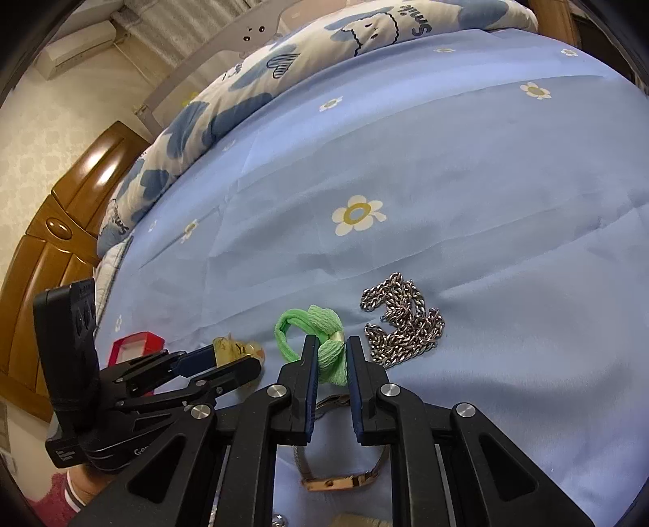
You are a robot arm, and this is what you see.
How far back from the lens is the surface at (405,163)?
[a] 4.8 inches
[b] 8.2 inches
b

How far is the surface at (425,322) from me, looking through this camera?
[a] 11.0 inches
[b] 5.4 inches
b

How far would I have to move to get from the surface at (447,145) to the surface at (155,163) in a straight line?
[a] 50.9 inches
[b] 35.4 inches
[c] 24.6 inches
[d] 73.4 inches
b

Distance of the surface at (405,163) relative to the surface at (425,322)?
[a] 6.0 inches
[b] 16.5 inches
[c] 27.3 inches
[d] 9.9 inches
a

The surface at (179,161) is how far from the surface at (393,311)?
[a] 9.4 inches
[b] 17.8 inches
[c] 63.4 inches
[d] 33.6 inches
d

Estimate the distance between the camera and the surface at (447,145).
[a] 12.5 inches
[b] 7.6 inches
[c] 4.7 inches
b

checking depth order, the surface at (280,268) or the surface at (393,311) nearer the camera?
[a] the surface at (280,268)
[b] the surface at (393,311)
b

